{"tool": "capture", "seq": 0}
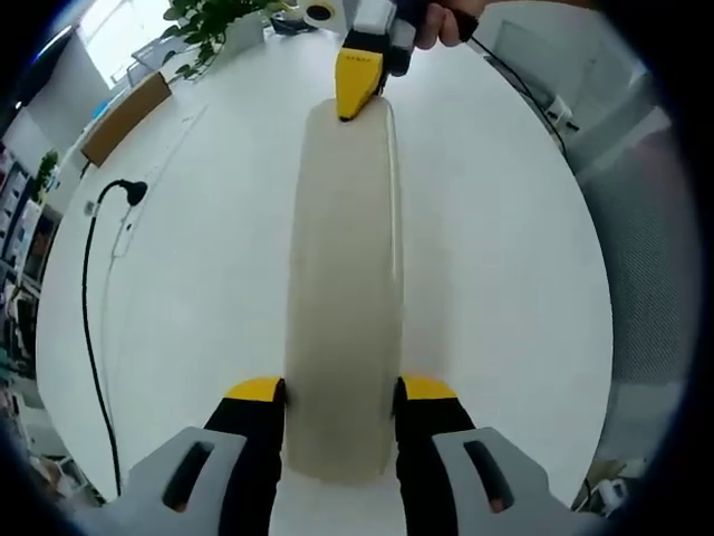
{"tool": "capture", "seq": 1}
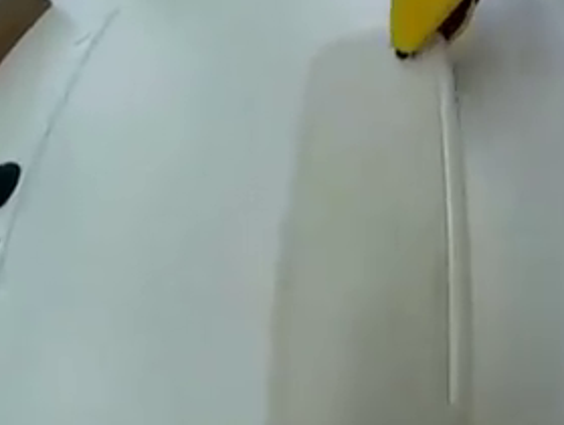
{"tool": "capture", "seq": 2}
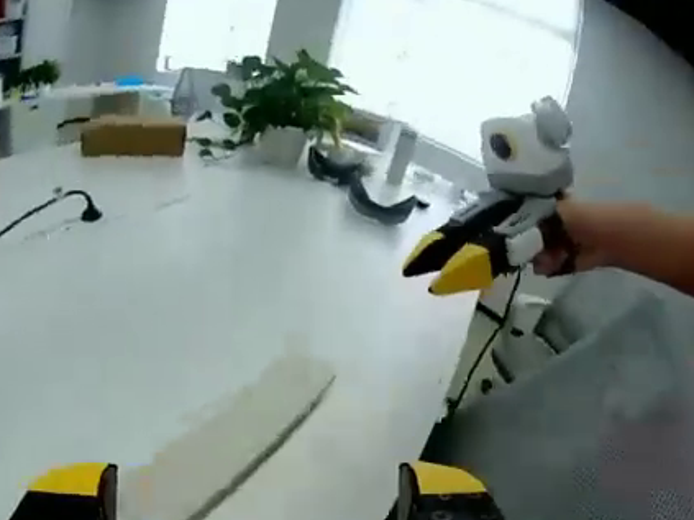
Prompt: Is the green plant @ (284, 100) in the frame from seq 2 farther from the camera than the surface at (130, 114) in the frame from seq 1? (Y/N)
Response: Y

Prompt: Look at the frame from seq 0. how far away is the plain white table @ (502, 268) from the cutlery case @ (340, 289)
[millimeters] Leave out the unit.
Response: 134

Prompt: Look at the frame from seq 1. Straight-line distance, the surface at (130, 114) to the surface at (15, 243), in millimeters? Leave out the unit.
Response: 119

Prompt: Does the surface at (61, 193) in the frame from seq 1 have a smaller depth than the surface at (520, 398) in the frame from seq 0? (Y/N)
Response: N

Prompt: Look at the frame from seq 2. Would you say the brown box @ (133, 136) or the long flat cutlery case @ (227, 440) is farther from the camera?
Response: brown box

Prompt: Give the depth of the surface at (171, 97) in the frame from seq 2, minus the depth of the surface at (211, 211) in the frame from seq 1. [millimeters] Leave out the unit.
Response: 2545

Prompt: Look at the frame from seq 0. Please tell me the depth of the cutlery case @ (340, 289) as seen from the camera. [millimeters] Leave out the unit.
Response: 102

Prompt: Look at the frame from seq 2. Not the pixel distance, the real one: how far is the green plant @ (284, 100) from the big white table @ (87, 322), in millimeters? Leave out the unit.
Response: 826

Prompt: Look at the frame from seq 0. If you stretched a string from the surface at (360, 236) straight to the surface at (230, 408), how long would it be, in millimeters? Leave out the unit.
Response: 93

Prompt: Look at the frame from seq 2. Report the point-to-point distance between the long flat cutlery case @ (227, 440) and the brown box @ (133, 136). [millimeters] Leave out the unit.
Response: 849

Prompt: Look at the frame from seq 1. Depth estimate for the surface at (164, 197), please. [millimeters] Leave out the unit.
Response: 205

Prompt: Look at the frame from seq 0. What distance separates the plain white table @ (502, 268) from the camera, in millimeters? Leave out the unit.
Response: 155

